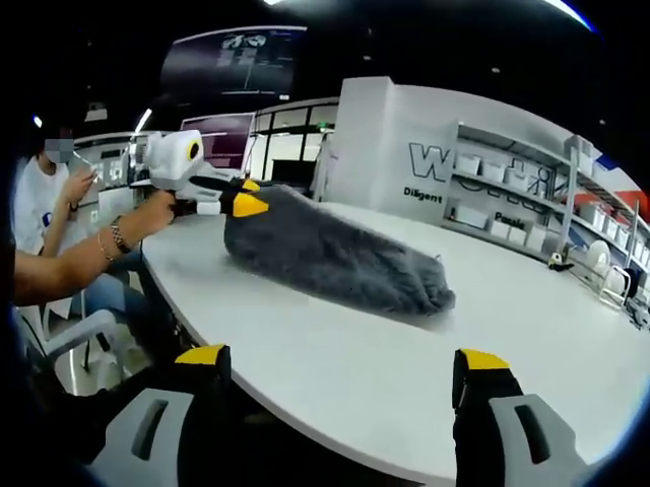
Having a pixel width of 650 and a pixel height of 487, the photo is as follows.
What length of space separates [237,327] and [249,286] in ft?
0.284

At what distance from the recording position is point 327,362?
0.572 feet

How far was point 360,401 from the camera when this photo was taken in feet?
0.452

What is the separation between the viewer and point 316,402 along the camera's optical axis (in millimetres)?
132

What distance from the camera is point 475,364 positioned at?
0.253 ft

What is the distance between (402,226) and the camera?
902 millimetres

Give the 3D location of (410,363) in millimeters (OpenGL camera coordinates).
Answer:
(72, -108, -181)

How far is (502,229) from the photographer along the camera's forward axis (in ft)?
6.250

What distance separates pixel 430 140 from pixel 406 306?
9.497 feet

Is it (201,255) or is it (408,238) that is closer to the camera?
(201,255)

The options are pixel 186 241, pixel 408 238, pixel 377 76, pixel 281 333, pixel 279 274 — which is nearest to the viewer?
pixel 281 333

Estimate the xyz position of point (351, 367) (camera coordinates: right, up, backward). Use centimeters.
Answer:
(1.3, -10.2, -17.2)

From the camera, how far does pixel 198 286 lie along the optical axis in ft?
0.806

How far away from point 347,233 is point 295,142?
4362 millimetres

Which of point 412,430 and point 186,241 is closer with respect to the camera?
point 412,430

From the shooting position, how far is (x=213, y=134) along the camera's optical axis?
0.628 m

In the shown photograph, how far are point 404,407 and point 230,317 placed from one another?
0.194m
